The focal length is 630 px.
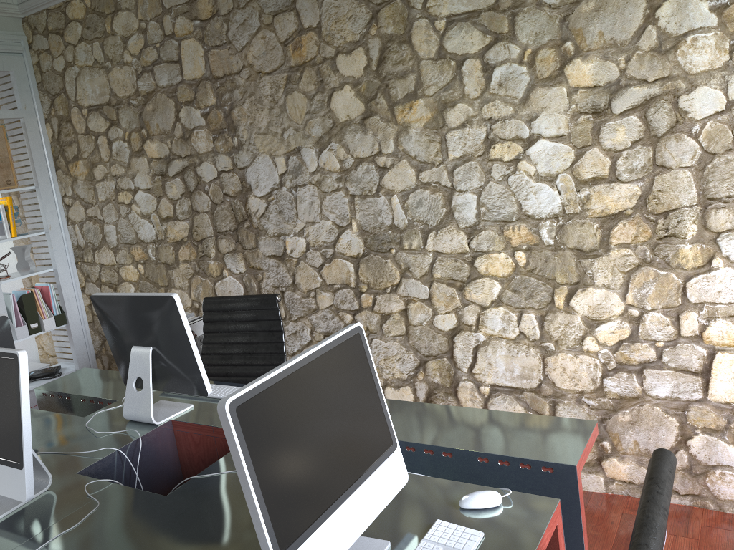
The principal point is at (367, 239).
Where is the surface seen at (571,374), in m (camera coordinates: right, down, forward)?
(0.89, 0.58, 2.75)

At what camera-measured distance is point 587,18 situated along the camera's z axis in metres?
2.42

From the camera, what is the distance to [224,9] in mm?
3318

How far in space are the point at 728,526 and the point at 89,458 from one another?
238 cm

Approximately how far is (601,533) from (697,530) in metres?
0.35

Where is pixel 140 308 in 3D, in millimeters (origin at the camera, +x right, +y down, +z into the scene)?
(-836, 254, 2338)

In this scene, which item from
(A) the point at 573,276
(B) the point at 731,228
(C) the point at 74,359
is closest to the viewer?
(B) the point at 731,228

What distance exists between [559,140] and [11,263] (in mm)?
4261

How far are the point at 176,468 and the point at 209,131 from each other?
1870mm

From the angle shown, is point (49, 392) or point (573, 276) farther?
point (49, 392)

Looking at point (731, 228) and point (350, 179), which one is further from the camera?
point (350, 179)

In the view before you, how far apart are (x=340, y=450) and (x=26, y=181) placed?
158 inches

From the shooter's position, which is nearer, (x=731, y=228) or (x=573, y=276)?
(x=731, y=228)

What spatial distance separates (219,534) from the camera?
1.59 meters

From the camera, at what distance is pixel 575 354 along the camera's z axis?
2.71 m

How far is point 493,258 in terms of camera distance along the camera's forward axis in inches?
111

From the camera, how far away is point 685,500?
8.53 feet

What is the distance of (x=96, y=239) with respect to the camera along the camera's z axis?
4.26 meters

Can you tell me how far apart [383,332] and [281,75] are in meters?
1.40

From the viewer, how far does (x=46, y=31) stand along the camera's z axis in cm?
410

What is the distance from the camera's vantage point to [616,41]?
7.86 feet

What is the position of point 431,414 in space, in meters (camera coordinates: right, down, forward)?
(0.21, 0.58, 2.10)

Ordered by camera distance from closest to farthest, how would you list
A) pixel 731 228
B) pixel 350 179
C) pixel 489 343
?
pixel 731 228 → pixel 489 343 → pixel 350 179
